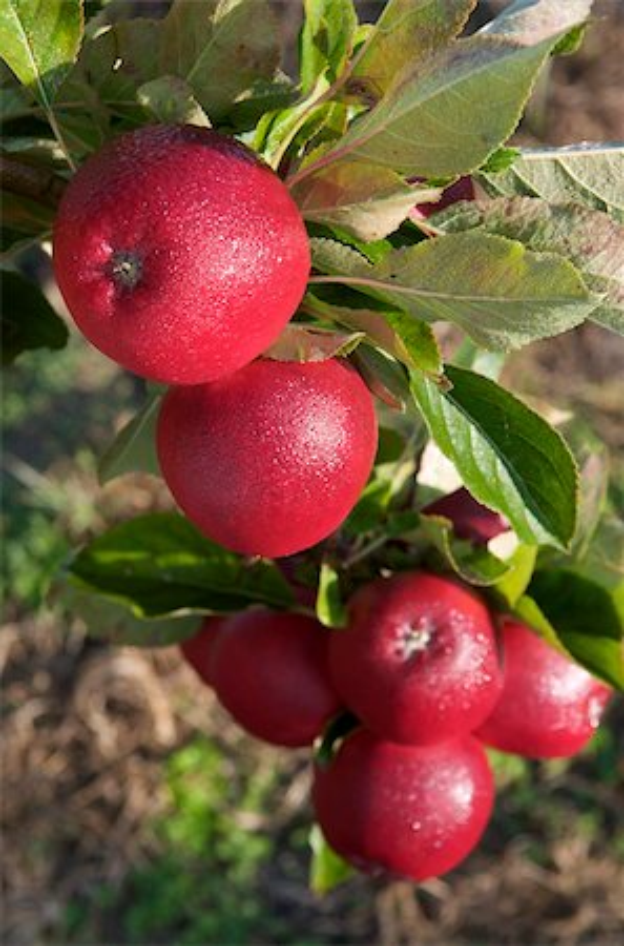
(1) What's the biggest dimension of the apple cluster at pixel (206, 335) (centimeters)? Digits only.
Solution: 12.9
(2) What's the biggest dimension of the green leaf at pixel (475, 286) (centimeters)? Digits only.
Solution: 8.5
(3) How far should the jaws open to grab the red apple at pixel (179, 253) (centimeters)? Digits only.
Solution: 7.3
